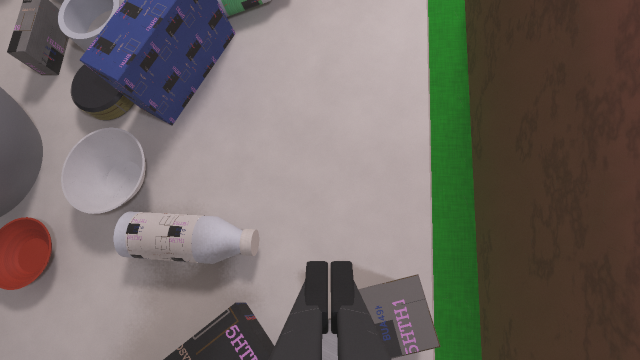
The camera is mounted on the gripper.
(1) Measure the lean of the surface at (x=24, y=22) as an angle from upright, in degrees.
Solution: Around 90°.
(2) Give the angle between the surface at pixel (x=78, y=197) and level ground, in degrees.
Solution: Around 61°.
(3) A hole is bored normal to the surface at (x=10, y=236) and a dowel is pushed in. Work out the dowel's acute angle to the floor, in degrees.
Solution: Around 42°.
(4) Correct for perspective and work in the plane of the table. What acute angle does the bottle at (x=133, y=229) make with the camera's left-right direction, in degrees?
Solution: Around 5°.
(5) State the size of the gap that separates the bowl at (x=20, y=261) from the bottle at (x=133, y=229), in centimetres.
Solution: Around 9.8 cm.
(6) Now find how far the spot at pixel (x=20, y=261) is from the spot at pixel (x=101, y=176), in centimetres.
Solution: Around 14.9 cm.
